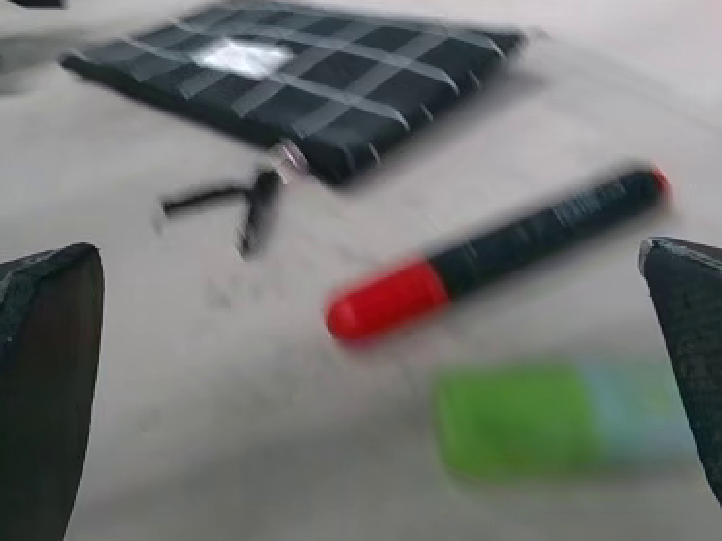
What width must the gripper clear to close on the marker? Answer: about 15 mm
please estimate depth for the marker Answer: about 226 mm
